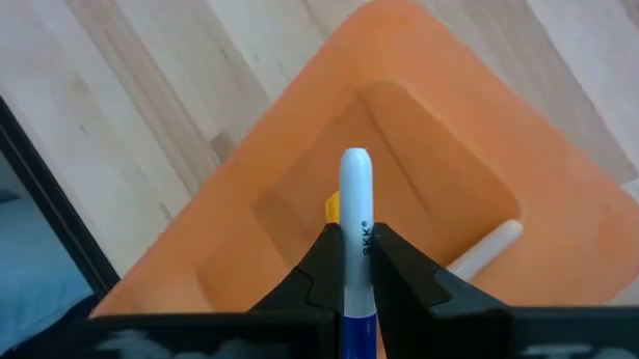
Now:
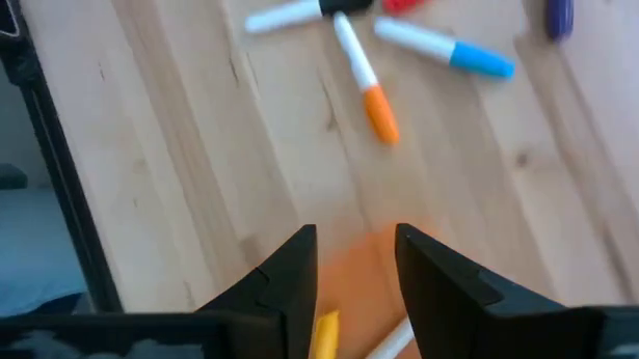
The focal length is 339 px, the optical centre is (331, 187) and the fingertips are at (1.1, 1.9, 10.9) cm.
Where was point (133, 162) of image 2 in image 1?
[68, 81]
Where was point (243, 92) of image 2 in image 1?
out of view
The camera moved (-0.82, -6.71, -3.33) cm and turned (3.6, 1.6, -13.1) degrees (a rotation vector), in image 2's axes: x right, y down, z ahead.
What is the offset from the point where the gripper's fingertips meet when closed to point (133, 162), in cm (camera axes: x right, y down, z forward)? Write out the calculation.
In image 1: (68, 81)
Lens distortion: small
With the camera's turn undone = (68, 81) rotated by (-3.6, -1.6, 13.1) degrees = (88, 45)
Disparity in y = 45 − 162 = -117 px
Pixels from centre = 45 − 187 = -142 px
Depth = (focal length × move down − pixels from centre × move ahead) ÷ disparity = (339 × (-6.71) − (-142) × (-3.33)) ÷ (-117) = (-2274.69 − 472.86) ÷ (-117) = -2747.55 ÷ (-117) = 23.5 cm
Right of the camera ≈ -13.9 cm
Down from the camera ≈ -1.8 cm
Offset = (right, down, depth) − fingertips = (-13.9, -1.8, 23.5) − (1.1, 1.9, 10.9) = (-15.0, -3.7, 12.6) cm
If I closed now, would that point be between the fingertips? no
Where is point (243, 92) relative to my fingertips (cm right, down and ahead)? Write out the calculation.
In image 1: out of view, so can't triangulate
Estimated depth ≈ 22.4 cm
Right of the camera = (x − centre x) × depth ÷ focal length = (243 − 331) × 22.4 ÷ 339 = -5.8 cm
Down from the camera = (y − centre y) × depth ÷ focal length = (92 − 187) × 22.4 ÷ 339 = -6.3 cm
Offset = (right, down, depth) − fingertips = (-5.8, -6.3, 22.4) − (1.1, 1.9, 10.9) = (-6.9, -8.2, 11.5) cm
If I closed now, would that point be between the fingertips? no
